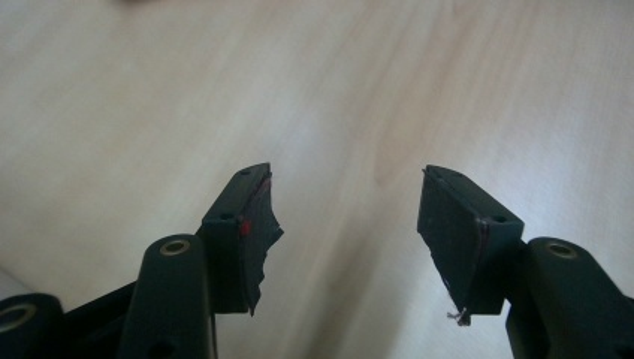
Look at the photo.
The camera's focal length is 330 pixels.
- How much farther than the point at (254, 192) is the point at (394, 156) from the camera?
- 8.6 centimetres
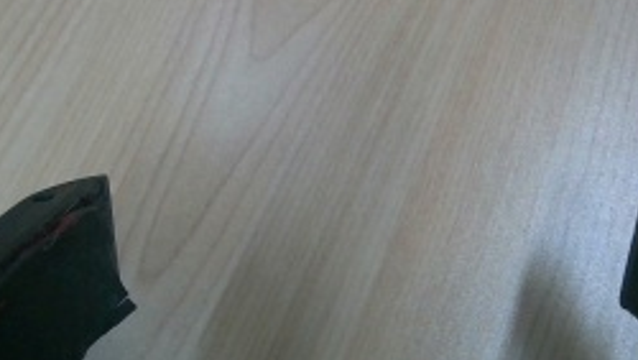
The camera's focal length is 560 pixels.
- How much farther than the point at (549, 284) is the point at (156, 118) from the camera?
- 2.1 centimetres
